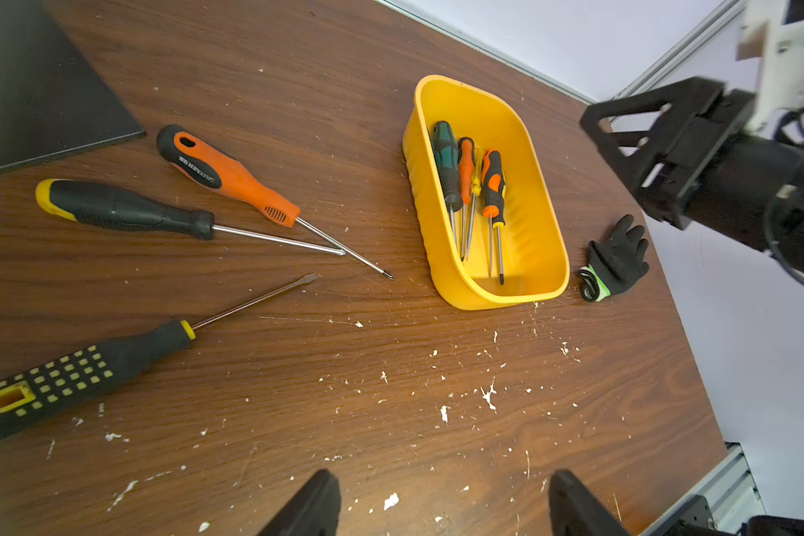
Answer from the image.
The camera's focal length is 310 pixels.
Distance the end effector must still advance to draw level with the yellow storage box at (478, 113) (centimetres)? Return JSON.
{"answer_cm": 38.7}
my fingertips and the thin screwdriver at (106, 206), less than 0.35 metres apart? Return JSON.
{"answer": true}
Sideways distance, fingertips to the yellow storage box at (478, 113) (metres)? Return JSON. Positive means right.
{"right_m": 0.048}
